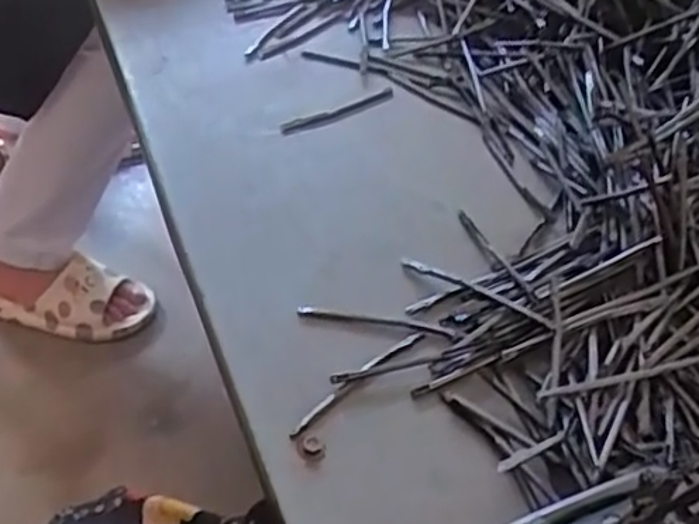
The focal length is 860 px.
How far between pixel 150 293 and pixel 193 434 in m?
0.214

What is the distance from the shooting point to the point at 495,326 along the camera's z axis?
0.466 metres

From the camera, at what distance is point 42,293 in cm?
102.8

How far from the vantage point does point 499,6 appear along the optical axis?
2.308 feet

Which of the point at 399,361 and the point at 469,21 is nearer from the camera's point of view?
the point at 399,361

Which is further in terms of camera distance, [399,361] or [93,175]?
[93,175]

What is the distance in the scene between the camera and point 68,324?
3.408 ft

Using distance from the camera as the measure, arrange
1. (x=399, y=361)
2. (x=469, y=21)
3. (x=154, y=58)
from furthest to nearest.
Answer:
(x=469, y=21) → (x=154, y=58) → (x=399, y=361)

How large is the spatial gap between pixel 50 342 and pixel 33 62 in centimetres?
34.1

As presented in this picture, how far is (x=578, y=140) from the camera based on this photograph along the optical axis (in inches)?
23.42

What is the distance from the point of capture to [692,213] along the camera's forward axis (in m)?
0.511

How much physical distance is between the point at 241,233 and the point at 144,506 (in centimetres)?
16.1

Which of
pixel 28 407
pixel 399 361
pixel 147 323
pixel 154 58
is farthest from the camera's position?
pixel 147 323

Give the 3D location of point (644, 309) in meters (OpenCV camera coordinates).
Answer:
(0.157, 0.025, 0.467)

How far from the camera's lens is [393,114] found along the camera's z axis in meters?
0.616

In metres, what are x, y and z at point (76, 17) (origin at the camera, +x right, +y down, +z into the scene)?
(-0.287, -0.257, 0.886)

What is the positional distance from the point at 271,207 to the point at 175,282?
652 millimetres

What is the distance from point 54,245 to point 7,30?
27.8cm

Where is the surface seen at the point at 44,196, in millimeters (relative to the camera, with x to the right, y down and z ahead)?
(-362, -78, 1005)

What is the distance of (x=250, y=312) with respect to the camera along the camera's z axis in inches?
18.18

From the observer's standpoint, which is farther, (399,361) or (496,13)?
(496,13)

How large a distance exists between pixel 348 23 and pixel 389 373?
0.359m

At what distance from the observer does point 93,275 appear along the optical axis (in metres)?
1.065
